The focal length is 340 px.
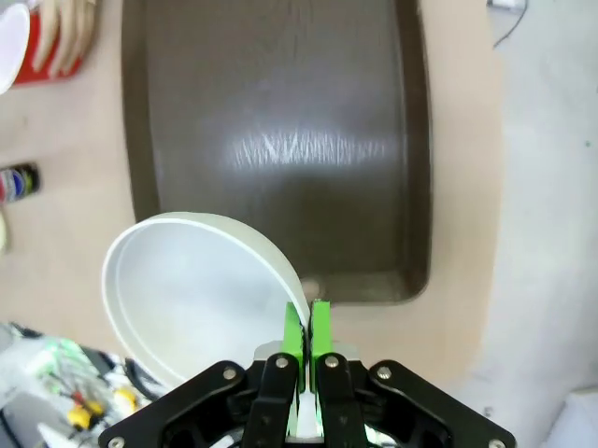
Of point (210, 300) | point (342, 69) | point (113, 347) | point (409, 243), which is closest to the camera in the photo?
point (210, 300)

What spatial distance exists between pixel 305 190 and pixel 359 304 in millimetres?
116

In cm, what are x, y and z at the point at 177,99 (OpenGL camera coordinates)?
(-12.2, 13.1, -30.5)

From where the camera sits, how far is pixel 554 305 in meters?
1.073

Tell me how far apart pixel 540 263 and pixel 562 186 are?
0.304 m

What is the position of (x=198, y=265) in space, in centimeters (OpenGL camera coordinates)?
(-4.9, -1.7, -15.9)

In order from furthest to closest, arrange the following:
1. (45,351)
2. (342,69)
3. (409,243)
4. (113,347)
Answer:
(45,351) → (113,347) → (409,243) → (342,69)

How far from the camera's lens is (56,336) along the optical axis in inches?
18.11

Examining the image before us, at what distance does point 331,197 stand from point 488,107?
169mm

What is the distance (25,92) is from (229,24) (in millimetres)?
340

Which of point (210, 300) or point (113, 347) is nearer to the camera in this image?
point (210, 300)

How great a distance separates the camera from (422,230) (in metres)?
0.283

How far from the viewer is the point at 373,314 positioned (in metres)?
0.330

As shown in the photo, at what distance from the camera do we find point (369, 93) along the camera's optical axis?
27.3cm

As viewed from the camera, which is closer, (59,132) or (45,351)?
(59,132)

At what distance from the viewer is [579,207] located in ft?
3.126

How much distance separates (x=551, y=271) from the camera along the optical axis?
3.424ft

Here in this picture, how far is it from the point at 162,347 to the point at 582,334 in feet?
5.443

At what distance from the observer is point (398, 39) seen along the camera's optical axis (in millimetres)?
254

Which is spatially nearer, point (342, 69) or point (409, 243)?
point (342, 69)

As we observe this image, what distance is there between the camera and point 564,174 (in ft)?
3.072

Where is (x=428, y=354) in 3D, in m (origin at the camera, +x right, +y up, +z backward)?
(0.139, -0.133, -0.330)

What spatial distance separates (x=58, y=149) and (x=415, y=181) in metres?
0.430
